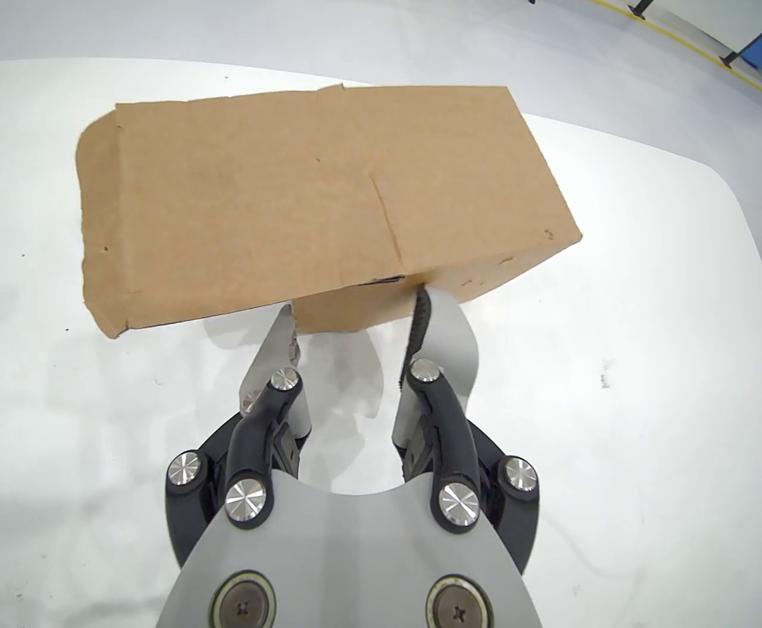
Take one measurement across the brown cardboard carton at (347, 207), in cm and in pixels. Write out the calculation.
True size ≈ 17.0 cm
Edges: (82, 223), (561, 195)
Size in pixels = √((561 − 82)² + (223 − 195)²) = 480 px
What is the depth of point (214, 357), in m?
0.15
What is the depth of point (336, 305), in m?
0.11
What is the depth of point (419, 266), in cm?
9.8
